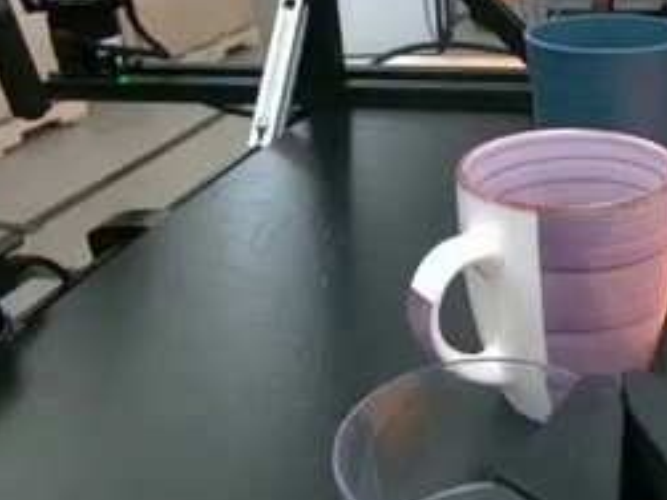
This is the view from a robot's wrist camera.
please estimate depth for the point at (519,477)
0.073 metres
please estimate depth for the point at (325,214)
0.566 metres
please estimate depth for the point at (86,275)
0.527 metres
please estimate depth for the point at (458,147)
0.658 metres
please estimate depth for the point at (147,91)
0.878 metres
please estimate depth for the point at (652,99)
0.412 metres
